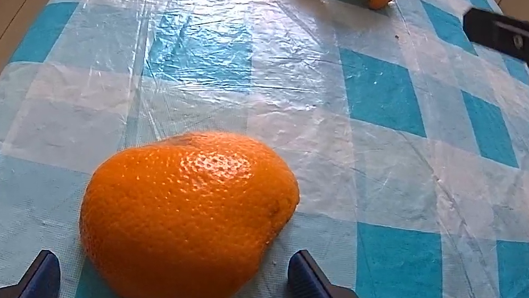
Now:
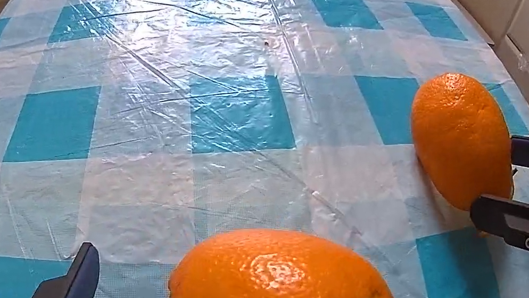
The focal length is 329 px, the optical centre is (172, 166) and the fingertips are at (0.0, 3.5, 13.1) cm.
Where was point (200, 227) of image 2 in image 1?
[360, 188]
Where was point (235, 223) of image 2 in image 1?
[386, 191]
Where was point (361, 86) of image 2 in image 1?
[465, 100]
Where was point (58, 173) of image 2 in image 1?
[215, 102]
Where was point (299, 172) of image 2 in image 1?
[429, 159]
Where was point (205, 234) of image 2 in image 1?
[364, 196]
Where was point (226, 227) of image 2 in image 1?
[380, 193]
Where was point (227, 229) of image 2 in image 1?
[380, 195]
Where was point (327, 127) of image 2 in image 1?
[445, 127]
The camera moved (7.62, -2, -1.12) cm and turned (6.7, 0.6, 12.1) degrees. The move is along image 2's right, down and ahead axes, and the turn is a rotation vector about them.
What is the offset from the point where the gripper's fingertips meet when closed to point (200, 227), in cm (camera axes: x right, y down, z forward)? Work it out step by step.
Same point in image 1: (360, 188)
Lens distortion: too large to triangulate
Estimated depth ≈ 14.7 cm
Right of the camera = (x − centre x) × depth / focal length = (200 − 172) × 14.7 / 329 = 1.3 cm
Down from the camera = (y − centre y) × depth / focal length = (227 − 166) × 14.7 / 329 = 2.7 cm
Offset = (right, down, depth) − fingertips = (1.3, 2.7, 14.7) − (0.0, 3.5, 13.1) = (1.3, -0.8, 1.6) cm
Would the fingertips close on that exact spot? no
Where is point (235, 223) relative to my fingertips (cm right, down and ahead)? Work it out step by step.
Same point in image 1: (386, 191)
Lens distortion: too large to triangulate
Estimated depth ≈ 14.6 cm
Right of the camera = (x − centre x) × depth / focal length = (235 − 172) × 14.6 / 329 = 2.8 cm
Down from the camera = (y − centre y) × depth / focal length = (223 − 166) × 14.6 / 329 = 2.5 cm
Offset = (right, down, depth) − fingertips = (2.8, 2.5, 14.6) − (0.0, 3.5, 13.1) = (2.8, -1.0, 1.5) cm
Would the fingertips close on that exact spot? no
